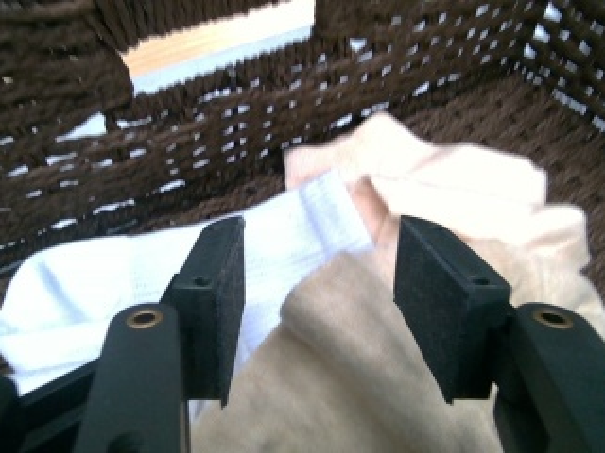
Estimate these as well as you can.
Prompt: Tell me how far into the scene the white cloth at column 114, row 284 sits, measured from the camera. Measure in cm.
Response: About 16.5 cm from the camera.

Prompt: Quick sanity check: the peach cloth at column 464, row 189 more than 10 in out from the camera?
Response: No

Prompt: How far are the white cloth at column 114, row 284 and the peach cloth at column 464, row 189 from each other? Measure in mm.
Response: Estimated: 158 mm.

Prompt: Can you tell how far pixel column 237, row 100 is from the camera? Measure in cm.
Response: Around 16.9 cm.

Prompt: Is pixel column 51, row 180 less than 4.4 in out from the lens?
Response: No

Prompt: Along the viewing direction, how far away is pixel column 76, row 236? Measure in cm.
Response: Estimated at 18.3 cm.

